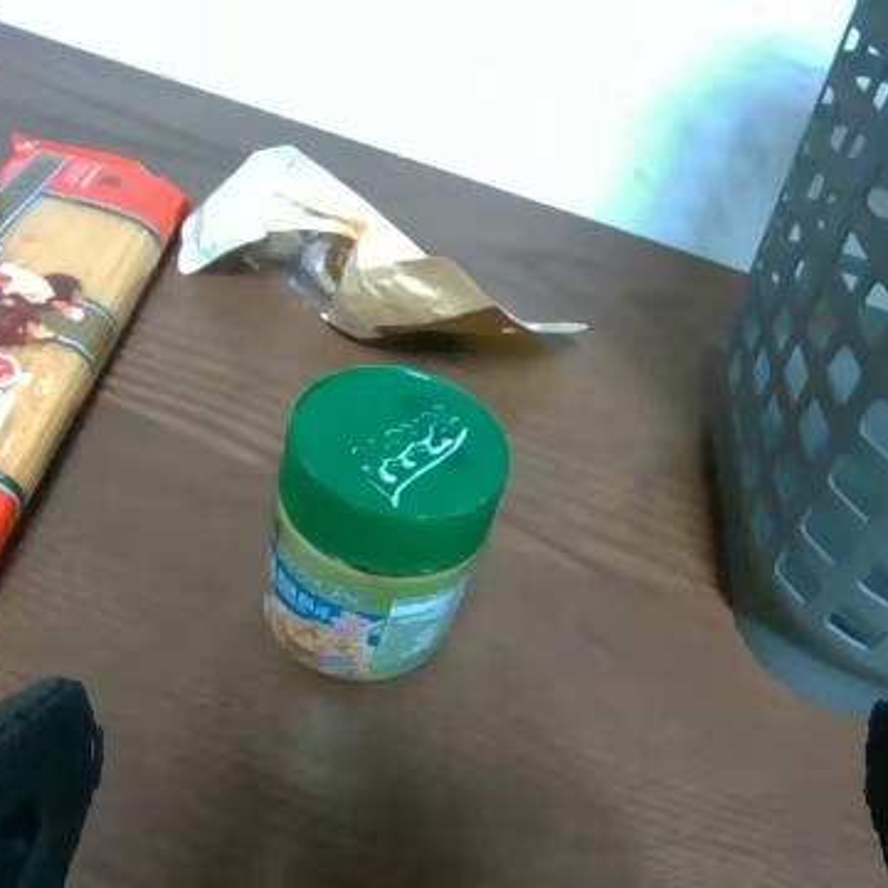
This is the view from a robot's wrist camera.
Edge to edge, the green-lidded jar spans 6 cm.
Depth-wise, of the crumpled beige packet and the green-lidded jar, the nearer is the green-lidded jar.
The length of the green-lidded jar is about 10 cm.
